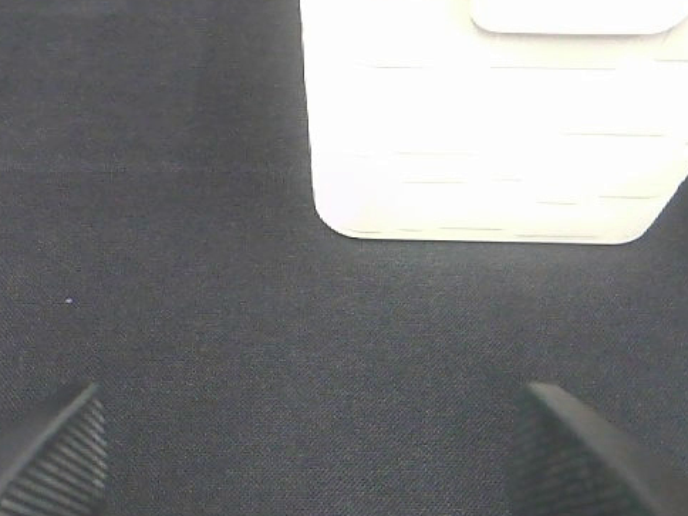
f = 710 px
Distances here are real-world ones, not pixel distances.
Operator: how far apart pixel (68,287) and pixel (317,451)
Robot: 18.1 centimetres
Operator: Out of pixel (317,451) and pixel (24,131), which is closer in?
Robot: Pixel (317,451)
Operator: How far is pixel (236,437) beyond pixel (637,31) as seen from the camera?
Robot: 6.4 centimetres
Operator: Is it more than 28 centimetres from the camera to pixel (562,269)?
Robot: Yes
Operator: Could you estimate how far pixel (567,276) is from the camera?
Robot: 44.4 centimetres
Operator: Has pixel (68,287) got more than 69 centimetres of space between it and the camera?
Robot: No
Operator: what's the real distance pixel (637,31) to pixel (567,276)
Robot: 17.5 centimetres
